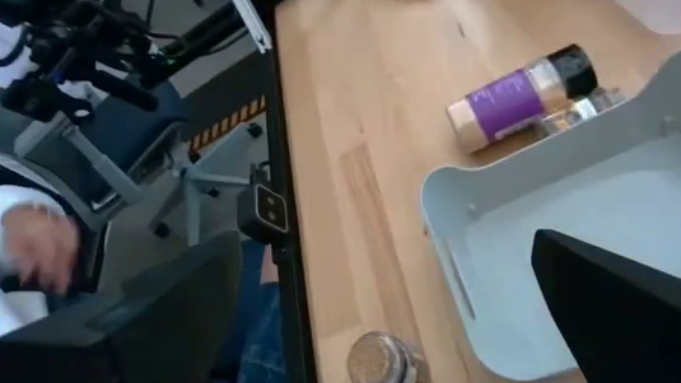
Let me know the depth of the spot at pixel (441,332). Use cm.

32.1 cm

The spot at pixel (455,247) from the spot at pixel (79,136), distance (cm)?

131.5 cm

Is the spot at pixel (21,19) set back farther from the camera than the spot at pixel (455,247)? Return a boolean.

true

